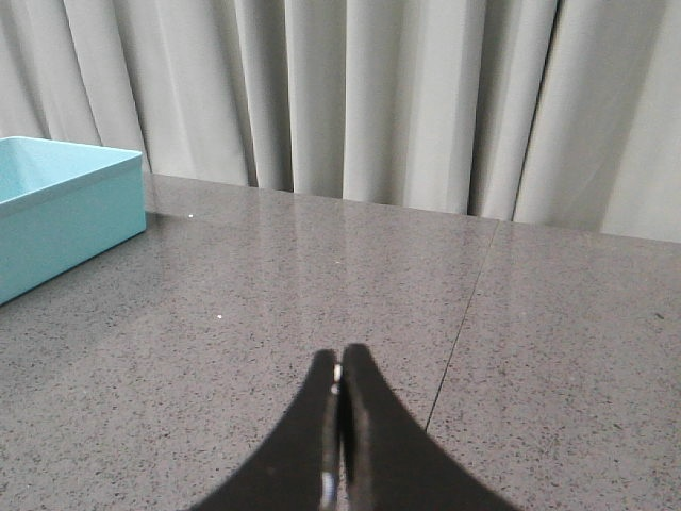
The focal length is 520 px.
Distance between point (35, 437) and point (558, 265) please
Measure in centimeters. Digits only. 51.8
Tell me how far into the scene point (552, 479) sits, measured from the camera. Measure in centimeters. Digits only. 32.9
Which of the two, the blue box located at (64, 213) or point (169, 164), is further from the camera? point (169, 164)
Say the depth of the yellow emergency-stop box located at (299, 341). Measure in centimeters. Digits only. not found
